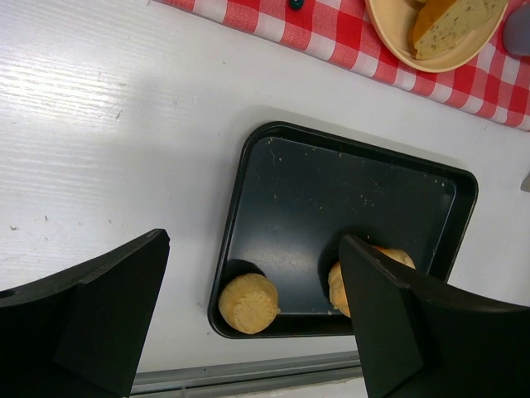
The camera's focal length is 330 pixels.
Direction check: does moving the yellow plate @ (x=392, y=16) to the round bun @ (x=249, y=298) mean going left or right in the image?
left
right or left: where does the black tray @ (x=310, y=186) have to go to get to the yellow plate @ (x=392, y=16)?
right
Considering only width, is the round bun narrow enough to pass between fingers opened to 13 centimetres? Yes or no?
Yes
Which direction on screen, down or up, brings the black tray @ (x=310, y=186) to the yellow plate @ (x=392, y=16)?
up
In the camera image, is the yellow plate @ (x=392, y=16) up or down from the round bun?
up
